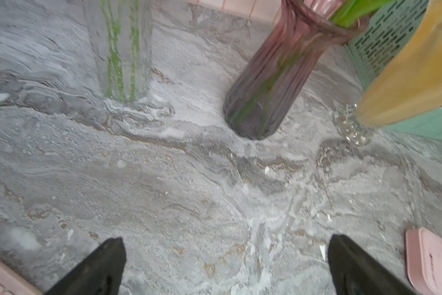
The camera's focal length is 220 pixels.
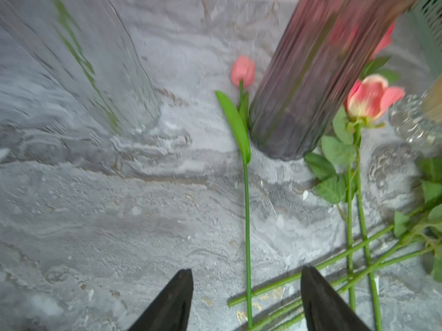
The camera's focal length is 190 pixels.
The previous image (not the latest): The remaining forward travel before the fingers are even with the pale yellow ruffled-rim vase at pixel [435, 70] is 22.2 cm.
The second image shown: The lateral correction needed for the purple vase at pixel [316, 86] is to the right.
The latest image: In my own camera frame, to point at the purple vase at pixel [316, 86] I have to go up.
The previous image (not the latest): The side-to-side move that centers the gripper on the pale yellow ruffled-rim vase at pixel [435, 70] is 27.8 cm to the right.
